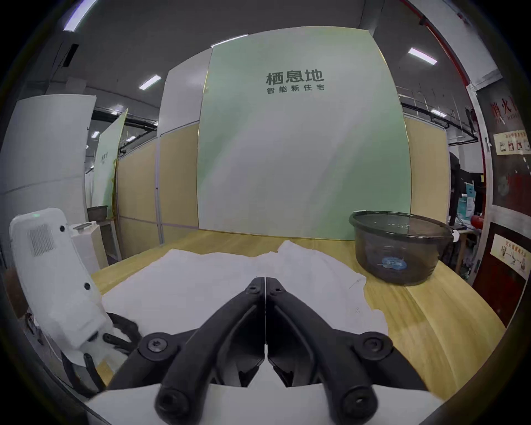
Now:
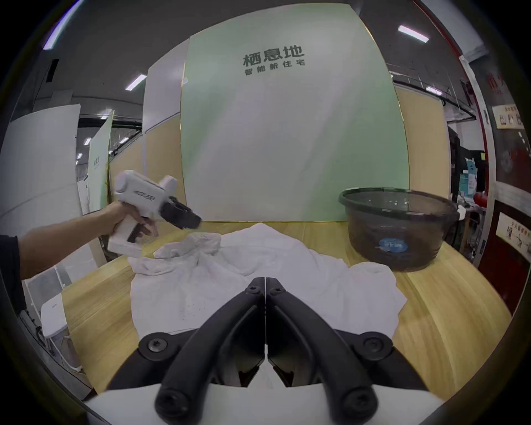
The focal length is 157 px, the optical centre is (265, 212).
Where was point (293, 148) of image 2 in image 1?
[307, 169]
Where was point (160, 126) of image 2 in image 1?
[177, 131]
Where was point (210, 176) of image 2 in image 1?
[225, 187]
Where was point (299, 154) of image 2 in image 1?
[312, 175]
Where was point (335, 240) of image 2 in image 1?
[342, 257]
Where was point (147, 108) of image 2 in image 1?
[164, 111]
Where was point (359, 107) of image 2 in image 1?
[370, 135]
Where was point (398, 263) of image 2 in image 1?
[398, 279]
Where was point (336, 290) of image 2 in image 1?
[346, 299]
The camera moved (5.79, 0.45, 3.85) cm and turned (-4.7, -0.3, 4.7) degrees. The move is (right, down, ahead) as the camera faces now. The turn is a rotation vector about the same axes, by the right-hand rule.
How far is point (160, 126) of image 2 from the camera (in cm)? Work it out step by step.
Same point in image 1: (177, 131)
Lens distortion: too large to triangulate
Depth: about 78.2 cm
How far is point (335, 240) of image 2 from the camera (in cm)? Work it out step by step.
Same point in image 1: (342, 257)
Lens distortion: too large to triangulate
Depth: about 47.8 cm
